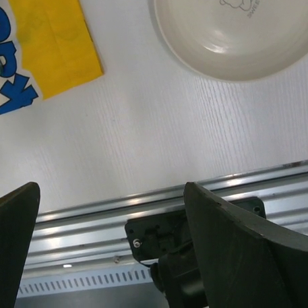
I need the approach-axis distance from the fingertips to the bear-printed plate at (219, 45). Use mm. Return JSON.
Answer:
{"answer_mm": 218}
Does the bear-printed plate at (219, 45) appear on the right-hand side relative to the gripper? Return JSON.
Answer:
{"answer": true}
